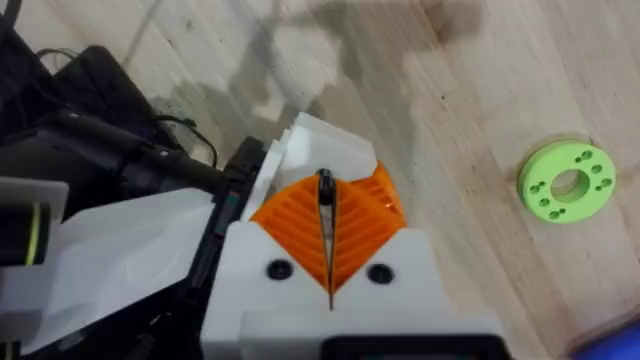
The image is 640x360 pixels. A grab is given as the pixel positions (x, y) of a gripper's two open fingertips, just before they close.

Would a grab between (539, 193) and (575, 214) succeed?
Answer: No

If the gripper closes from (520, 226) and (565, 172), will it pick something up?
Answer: Yes

